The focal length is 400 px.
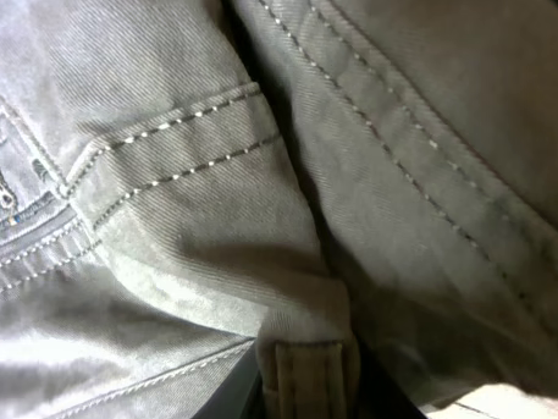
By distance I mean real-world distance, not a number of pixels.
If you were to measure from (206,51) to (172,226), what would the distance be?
4.2cm

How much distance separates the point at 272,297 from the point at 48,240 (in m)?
0.11

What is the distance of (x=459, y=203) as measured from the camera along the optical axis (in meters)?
0.08

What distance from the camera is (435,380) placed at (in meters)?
0.09

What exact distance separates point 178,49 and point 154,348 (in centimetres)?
8.8

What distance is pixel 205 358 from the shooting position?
0.12m

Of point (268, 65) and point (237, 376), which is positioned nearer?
point (237, 376)

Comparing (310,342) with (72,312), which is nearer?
(310,342)

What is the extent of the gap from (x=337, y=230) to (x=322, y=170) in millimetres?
15

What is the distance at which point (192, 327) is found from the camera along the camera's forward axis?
12.2 centimetres

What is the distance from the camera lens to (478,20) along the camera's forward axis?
0.233ft

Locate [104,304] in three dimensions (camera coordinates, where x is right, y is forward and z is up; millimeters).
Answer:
(-59, 139, -32)

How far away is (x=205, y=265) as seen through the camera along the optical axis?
0.09 metres

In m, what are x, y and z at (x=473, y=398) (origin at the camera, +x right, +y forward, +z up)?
(0.045, 0.089, -0.044)

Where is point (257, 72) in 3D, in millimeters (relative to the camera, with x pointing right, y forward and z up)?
(-5, 97, 33)

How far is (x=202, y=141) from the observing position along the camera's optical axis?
0.10m

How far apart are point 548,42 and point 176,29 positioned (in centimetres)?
7.9

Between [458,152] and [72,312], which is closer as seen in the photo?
[458,152]

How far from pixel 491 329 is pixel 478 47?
57 mm

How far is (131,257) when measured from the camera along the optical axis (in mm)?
107

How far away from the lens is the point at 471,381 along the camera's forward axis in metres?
0.08

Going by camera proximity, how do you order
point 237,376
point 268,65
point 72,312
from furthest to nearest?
point 72,312
point 268,65
point 237,376

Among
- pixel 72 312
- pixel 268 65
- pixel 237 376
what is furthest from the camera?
pixel 72 312
